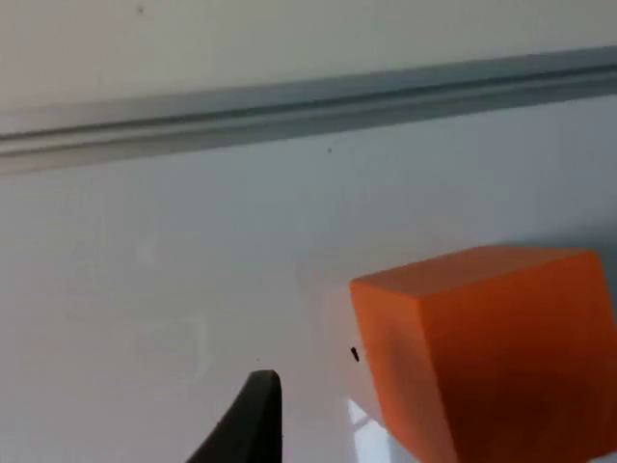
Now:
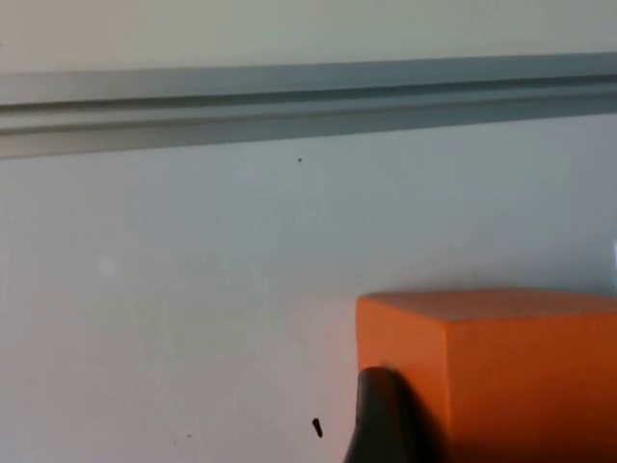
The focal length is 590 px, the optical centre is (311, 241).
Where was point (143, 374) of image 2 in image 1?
[220, 318]
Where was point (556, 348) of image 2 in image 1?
[521, 277]
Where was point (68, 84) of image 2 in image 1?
[155, 102]
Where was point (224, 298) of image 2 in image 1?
[277, 259]
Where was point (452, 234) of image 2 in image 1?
[454, 204]
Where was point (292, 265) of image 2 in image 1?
[328, 233]
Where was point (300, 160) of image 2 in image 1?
[331, 150]
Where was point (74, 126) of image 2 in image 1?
[161, 134]
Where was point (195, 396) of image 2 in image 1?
[259, 334]
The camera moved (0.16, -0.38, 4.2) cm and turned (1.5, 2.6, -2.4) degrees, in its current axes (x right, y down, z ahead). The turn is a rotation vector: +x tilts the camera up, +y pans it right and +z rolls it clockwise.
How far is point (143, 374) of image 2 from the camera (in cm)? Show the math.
Match in image 1: (220, 318)
Lens distortion: small
With the camera's turn undone = (220, 318) rotated by (-1.5, -2.6, 2.4) degrees = (188, 330)
Parallax in x = 188 − 143 = 45 px
Pixels from centre = 188 − 311 = -123 px
Depth = (focal length × move right − pixels from centre × move ahead) ÷ parallax = (590 × 0.16 − (-123) × 4.2) ÷ 45 = (94.4 − (-516.6)) ÷ 45 = 611 ÷ 45 = 13.6 cm
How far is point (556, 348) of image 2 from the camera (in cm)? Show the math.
Match in image 1: (521, 277)
Lens distortion: small
With the camera's turn undone = (521, 277) rotated by (-1.5, -2.6, 2.4) degrees = (490, 300)
Parallax in x = 490 − 556 = -66 px
Pixels from centre = 490 − 311 = 179 px
Depth = (focal length × move right − pixels from centre × move ahead) ÷ parallax = (590 × 0.16 − 179 × 4.2) ÷ (-66) = (94.4 − 751.8) ÷ (-66) = -657.4 ÷ (-66) = 10.0 cm
